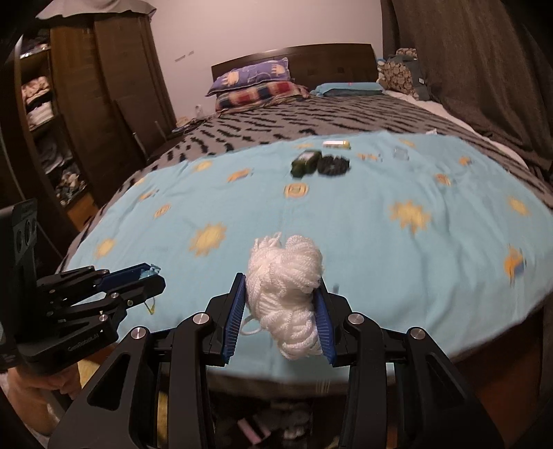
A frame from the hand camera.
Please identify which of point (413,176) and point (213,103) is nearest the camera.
Point (413,176).
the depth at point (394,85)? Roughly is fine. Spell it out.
One hundred twenty-two centimetres.
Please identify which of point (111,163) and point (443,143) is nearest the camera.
Point (443,143).
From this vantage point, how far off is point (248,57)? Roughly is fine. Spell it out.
One hundred forty-one centimetres.
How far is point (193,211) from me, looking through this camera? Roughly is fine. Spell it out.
Thirty-eight centimetres.
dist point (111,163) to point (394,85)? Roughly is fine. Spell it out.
Two hundred twenty-two centimetres.
